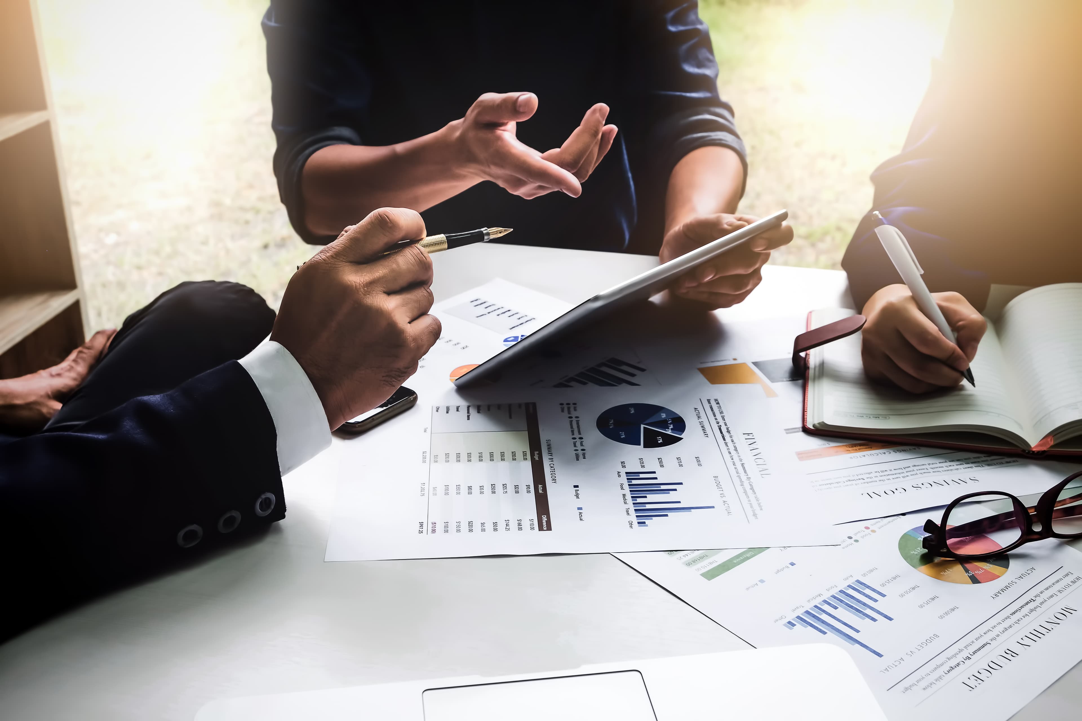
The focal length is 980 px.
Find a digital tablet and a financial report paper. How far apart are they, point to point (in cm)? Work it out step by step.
Digital tablet: at (617, 298), depth ≈ 59.5 cm
Financial report paper: at (568, 478), depth ≈ 57.2 cm
Gap in the image plane ≈ 11.1 cm
Depth gap = 59.5 - 57.2 = 2.3 cm
Total distance = √(gap in the image plane² + depth gap²) = √(11.1² + 2.3²) = 11.3 cm
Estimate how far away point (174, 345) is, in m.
0.649
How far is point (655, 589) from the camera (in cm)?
49.9
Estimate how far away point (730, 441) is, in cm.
61.0
